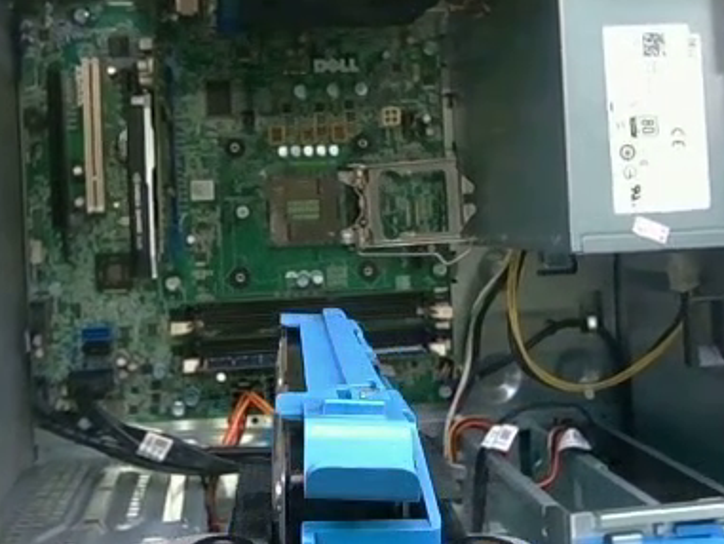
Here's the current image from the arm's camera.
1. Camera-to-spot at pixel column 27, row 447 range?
15.8 in
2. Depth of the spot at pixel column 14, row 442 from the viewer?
14.8 in
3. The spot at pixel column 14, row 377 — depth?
14.9 in
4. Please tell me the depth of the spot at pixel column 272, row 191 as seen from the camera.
17.0 in
